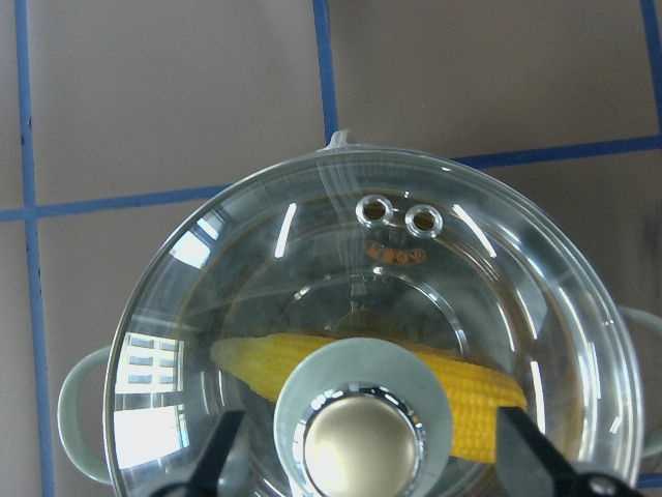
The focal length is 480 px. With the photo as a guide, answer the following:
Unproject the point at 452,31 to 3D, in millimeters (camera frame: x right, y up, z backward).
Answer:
(86, 160, -357)

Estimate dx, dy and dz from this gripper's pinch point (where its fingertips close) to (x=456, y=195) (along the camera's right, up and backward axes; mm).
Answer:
(46, 84, -70)

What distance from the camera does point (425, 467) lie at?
0.165m

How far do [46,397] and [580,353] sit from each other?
37.6 cm

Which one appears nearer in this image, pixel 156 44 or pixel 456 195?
pixel 456 195

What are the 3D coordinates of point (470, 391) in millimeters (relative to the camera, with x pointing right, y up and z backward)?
(72, -79, -258)

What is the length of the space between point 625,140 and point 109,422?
37.2 cm

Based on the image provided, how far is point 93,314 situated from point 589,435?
1.119ft

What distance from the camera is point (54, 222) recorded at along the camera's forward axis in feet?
1.233

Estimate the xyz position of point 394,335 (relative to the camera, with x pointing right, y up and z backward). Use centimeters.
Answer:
(3.6, -5.8, -30.4)

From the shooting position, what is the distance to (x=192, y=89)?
0.372 meters

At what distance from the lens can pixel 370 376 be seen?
167mm

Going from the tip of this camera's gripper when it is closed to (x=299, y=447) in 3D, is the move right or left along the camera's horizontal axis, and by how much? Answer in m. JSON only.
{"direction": "left", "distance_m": 0.023}

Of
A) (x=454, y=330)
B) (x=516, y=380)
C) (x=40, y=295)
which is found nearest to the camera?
(x=516, y=380)

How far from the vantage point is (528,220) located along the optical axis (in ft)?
0.718

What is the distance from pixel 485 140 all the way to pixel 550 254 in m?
0.155

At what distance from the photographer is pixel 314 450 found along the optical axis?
0.497 feet

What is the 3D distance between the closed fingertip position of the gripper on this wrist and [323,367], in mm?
25

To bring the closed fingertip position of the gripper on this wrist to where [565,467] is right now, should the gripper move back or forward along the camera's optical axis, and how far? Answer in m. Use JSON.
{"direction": "back", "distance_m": 0.046}

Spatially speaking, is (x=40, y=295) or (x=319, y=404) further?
(x=40, y=295)

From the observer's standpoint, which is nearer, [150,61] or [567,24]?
[567,24]

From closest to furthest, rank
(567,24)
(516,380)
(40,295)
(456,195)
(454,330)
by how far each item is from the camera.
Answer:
1. (456,195)
2. (516,380)
3. (454,330)
4. (567,24)
5. (40,295)

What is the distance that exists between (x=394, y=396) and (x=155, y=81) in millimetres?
324

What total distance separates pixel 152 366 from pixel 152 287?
0.130 ft

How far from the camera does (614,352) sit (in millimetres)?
212

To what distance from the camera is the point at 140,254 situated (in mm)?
369

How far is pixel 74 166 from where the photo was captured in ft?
1.237
